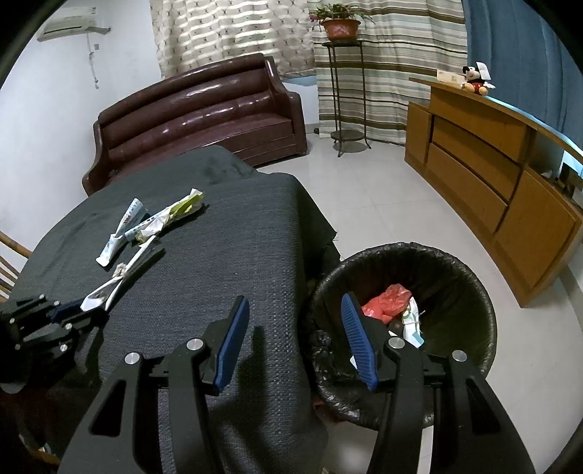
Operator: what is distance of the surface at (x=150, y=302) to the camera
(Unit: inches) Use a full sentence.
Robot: The distance between the lens and the surface at (x=150, y=302) is 6 inches.
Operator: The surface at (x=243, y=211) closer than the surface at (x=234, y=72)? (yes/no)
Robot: yes
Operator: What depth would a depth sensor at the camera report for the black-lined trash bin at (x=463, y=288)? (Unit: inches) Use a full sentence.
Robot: The image puts the black-lined trash bin at (x=463, y=288) at a depth of 9 inches.
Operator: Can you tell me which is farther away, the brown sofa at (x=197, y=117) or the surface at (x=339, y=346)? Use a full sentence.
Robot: Of the brown sofa at (x=197, y=117) and the surface at (x=339, y=346), the more remote from the camera is the brown sofa at (x=197, y=117).
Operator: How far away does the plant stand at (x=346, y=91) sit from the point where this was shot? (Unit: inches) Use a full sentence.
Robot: The estimated depth of the plant stand at (x=346, y=91) from the camera is 60 inches.
